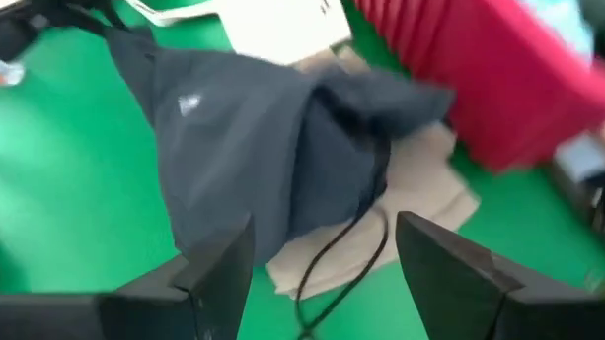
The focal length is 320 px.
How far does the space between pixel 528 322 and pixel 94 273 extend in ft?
1.672

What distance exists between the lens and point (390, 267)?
38.9 centimetres

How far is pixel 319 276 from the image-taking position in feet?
1.266

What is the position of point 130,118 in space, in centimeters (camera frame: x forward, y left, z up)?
(50.4, 27.4, 8.2)

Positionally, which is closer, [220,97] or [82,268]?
[220,97]

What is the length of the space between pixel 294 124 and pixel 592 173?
1.213 ft

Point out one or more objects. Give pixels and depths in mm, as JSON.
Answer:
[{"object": "thin dark drawstring", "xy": [383, 240], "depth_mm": 394}]

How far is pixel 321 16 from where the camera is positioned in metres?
0.513

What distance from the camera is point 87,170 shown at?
1.584ft

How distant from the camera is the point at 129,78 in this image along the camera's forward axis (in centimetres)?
36.9

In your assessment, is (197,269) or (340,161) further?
(340,161)

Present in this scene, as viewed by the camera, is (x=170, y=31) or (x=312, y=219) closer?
(x=312, y=219)

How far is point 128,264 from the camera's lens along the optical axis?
16.88 inches

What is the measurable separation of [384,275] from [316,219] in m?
0.126

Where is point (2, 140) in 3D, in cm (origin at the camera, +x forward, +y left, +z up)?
(51.8, 49.5, 4.9)

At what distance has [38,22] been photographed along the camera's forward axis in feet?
1.116

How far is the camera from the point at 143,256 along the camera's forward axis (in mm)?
430

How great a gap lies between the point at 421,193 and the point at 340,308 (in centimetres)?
17.6
